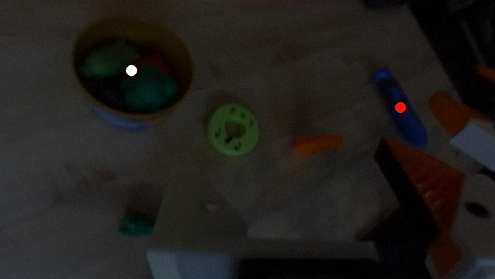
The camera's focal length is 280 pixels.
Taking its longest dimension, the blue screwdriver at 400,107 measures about 21.9 cm.
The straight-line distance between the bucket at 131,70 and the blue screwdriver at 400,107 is 61.4 cm.
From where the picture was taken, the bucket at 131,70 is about 37.4 cm away.
